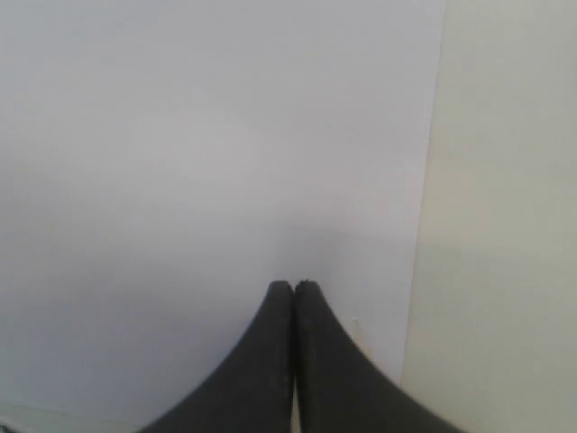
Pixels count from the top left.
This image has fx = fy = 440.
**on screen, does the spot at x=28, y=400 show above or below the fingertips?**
below

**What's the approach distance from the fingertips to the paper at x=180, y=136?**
roughly 4.6 cm

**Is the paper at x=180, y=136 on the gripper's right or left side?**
left

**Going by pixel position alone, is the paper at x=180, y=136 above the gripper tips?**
yes

